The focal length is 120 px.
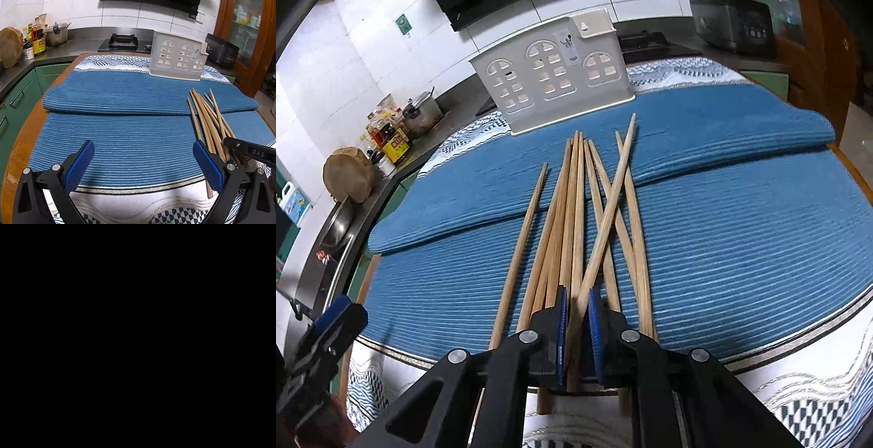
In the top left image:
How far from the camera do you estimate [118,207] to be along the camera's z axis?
0.391 ft

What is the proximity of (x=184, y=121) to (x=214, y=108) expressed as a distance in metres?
0.114

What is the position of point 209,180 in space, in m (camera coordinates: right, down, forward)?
(0.054, 0.054, 0.072)

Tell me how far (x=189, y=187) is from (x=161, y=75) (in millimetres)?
326

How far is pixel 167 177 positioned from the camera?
158 millimetres

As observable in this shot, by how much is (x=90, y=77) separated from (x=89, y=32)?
0.870 meters

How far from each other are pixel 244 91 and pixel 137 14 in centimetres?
118.3

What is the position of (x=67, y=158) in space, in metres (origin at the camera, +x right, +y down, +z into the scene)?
(-0.055, 0.036, 0.080)

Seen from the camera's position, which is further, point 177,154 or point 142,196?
point 177,154

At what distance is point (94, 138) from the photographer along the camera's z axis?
19.5cm

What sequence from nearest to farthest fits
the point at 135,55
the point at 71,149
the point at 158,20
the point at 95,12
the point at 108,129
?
the point at 71,149
the point at 108,129
the point at 135,55
the point at 95,12
the point at 158,20

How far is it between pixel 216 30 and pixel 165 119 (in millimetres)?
1377

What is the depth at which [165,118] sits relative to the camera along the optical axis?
249 millimetres

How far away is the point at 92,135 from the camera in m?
0.200

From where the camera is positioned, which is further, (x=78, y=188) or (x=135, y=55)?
(x=135, y=55)

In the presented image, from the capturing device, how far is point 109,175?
15.2 centimetres

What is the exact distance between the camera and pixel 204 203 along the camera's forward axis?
0.122m

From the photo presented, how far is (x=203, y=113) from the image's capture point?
256mm

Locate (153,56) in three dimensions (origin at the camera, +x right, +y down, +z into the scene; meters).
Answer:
(0.045, -0.167, 0.341)

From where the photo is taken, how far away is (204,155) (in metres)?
0.085

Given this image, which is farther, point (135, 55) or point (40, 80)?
point (40, 80)

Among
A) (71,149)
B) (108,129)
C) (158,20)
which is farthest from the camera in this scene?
(158,20)

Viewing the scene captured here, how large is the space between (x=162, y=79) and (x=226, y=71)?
0.767m
